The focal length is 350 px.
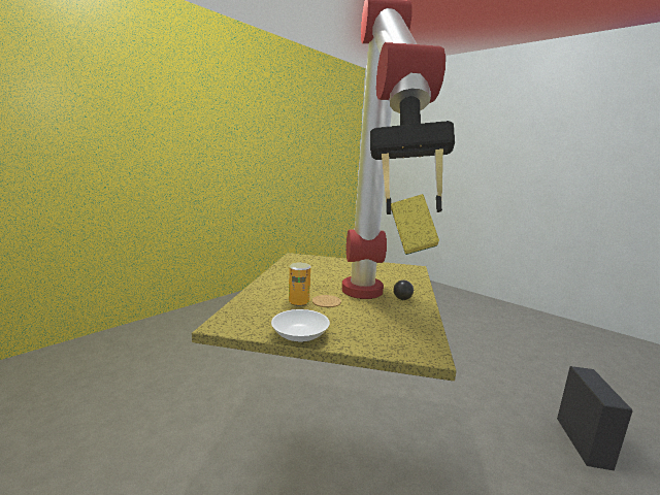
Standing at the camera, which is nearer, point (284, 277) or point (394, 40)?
point (394, 40)

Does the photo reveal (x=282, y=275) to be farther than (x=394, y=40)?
Yes

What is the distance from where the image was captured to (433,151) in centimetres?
68.7

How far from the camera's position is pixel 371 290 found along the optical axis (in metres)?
1.142

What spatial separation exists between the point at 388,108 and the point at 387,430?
160.9cm

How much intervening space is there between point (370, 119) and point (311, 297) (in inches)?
22.88

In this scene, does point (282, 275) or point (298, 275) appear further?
point (282, 275)

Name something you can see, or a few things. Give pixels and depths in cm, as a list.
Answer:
- ball [403, 290]: 112.1 cm
- bowl [300, 325]: 93.7 cm
- can [299, 284]: 104.8 cm
- coaster [326, 301]: 110.3 cm

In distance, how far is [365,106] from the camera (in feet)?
3.361

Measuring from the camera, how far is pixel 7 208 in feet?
7.073

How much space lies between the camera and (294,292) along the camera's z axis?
3.469 ft

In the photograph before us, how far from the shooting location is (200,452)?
1.652 meters

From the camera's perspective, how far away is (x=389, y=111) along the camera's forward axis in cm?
101.8

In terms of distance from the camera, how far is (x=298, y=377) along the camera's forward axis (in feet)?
7.361

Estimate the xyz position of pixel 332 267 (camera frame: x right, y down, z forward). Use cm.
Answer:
(1.1, 8.5, 146.4)

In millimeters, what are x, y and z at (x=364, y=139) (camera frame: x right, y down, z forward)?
(104, -324, 1046)

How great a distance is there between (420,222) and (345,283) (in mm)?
579

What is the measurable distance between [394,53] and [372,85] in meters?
0.310
